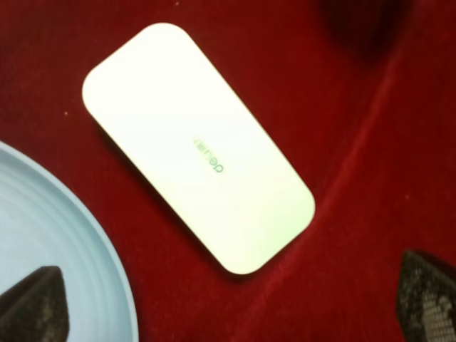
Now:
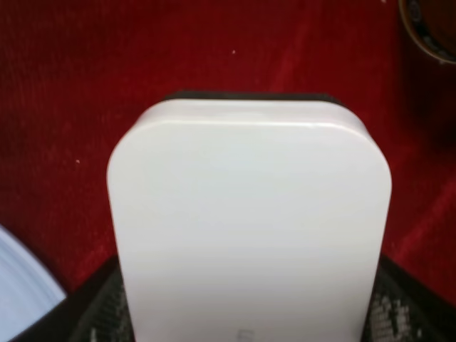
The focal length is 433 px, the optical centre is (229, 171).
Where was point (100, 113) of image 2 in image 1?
[88, 54]
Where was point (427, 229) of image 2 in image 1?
[376, 120]
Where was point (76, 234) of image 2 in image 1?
[84, 160]
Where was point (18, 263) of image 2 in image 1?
[40, 184]
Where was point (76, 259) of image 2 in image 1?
[87, 182]
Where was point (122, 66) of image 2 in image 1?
[100, 13]
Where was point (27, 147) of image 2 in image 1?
[33, 90]
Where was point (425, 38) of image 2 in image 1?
out of view
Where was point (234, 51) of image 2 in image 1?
out of view
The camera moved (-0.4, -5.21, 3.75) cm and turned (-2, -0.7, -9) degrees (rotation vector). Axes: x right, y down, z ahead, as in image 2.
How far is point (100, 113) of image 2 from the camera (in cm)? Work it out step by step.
Match in image 1: (88, 54)
Lens distortion: small
Without the rotation = (88, 54) rotated by (2, 0.7, 9) degrees = (114, 18)
Parallax in y = 18 - 113 = -95 px
Pixels from centre = 18 - 171 = -153 px
Depth = (focal length * move down - pixels from centre * move ahead) / parallax = (433 * (-5.21) - (-153) * 3.75) / (-95) = (-2255.93 - (-573.75)) / (-95) = -1682.18 / (-95) = 17.7 cm
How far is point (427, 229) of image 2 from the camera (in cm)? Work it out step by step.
Match in image 1: (376, 120)
Lens distortion: small
Without the rotation = (376, 120) rotated by (2, 0.7, 9) degrees = (390, 129)
Parallax in y = 129 - 229 = -100 px
Pixels from centre = 129 - 171 = -42 px
Depth = (focal length * move down - pixels from centre * move ahead) / parallax = (433 * (-5.21) - (-42) * 3.75) / (-100) = (-2255.93 - (-157.5)) / (-100) = -2098.43 / (-100) = 21.0 cm
